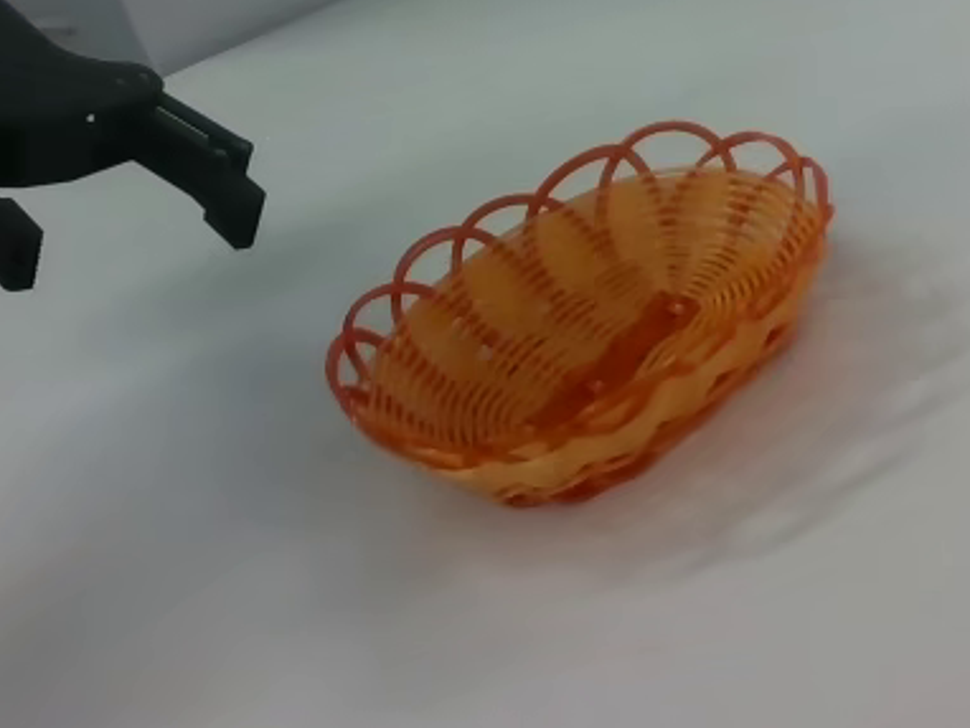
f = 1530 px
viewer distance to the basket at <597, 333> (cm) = 51.4
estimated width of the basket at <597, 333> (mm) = 161
